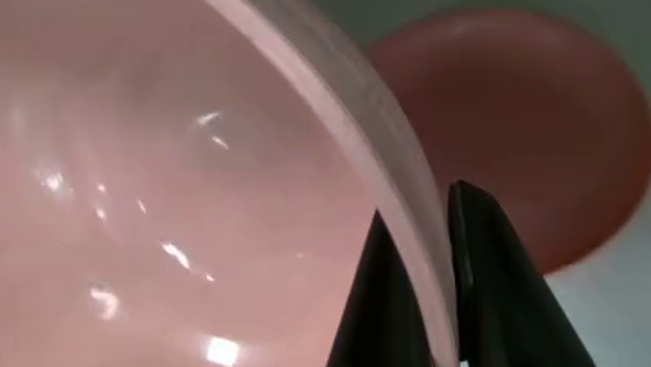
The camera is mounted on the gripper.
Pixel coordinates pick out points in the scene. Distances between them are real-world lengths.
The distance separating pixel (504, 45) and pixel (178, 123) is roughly 7.8 in.
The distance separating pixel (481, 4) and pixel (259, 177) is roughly 8.8 in.
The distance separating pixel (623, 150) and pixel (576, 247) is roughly 2.0 in.
